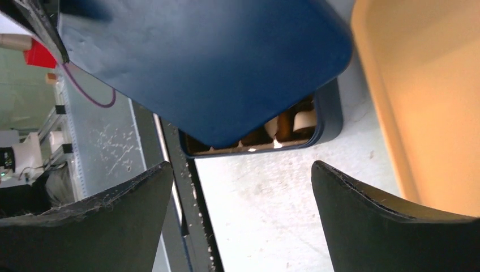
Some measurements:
> If the yellow tray at pixel <417, 35> were picked up and set down at the lid at pixel <215, 62>, which way would it have moved across the image: left or right?
Left
> do the fingertips undershoot the lid at pixel <215, 62> when the gripper goes 5.9 centimeters forward? (yes/no)
Yes
